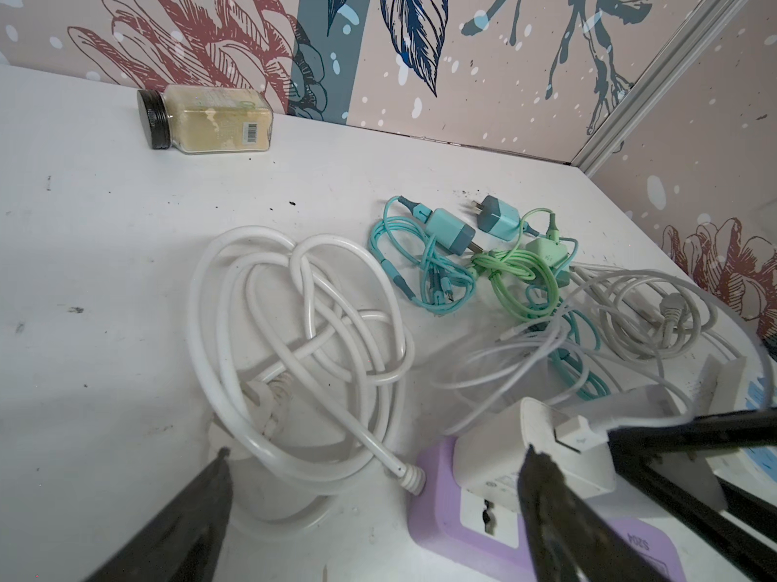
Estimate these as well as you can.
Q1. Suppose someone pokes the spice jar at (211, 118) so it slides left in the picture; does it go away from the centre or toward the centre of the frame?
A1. Away from the centre

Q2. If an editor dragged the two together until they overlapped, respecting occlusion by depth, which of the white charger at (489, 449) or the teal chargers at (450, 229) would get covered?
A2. The teal chargers

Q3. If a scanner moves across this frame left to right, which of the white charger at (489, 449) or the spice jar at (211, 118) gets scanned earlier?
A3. The spice jar

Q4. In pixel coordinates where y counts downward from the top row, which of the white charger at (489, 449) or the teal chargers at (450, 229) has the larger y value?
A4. The white charger

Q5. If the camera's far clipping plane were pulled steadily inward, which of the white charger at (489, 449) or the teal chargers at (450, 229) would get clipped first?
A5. The teal chargers

